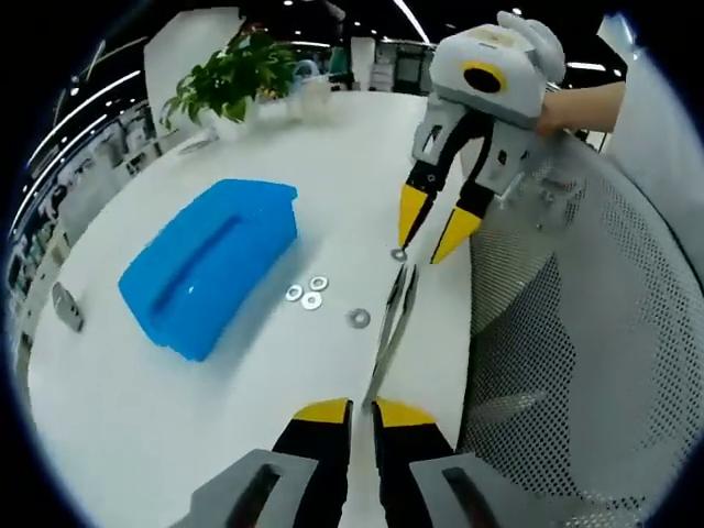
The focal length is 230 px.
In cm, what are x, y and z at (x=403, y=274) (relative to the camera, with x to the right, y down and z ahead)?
(3.3, -1.0, 19.8)

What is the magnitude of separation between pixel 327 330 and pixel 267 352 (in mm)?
48

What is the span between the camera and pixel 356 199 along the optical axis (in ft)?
0.879

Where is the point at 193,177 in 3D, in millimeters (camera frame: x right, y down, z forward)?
(-371, -234, 359)

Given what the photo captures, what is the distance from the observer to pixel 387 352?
0.156 metres

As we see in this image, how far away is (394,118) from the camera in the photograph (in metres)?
0.567

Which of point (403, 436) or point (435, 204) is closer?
point (403, 436)

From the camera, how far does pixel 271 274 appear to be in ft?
0.648

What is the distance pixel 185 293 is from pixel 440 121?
27.1cm

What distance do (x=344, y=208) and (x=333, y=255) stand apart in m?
0.077

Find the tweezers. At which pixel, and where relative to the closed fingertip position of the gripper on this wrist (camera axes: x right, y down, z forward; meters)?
(393,319), offset (0.018, -0.033, 0.056)

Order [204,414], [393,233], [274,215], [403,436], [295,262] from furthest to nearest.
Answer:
[393,233] → [295,262] → [274,215] → [204,414] → [403,436]

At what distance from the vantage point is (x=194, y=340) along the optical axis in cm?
13.0

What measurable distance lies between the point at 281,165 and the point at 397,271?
29.5 cm

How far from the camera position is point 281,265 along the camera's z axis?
0.668 ft

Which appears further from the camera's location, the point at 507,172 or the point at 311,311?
the point at 311,311

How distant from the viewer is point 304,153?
1.219 feet

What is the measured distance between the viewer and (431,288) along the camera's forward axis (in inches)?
7.43
